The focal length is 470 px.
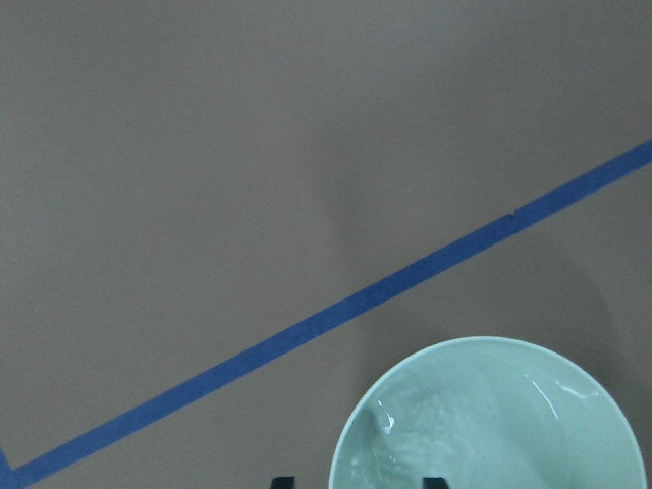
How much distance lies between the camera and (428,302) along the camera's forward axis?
225mm

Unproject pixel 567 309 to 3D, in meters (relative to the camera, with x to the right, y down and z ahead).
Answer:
(0.116, 0.030, 0.227)

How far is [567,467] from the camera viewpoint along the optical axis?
21.6cm

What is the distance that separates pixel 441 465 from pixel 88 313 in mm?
179

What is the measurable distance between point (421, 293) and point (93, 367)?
0.518 ft

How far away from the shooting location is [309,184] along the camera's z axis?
224 mm

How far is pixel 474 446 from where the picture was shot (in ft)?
0.718

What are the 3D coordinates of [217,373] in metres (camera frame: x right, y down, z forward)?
(-0.051, 0.060, 0.222)

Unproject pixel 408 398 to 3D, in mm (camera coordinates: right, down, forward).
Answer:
(38, 70, 219)

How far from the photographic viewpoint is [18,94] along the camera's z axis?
0.221 metres

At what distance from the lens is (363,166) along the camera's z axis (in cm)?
22.5

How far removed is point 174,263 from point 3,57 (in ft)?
0.415

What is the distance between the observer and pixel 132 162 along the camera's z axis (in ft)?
0.729

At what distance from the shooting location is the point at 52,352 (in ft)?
0.723

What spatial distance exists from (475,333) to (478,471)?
0.207 feet

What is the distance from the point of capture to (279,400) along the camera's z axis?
0.731ft

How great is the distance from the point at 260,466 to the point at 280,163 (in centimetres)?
14.3
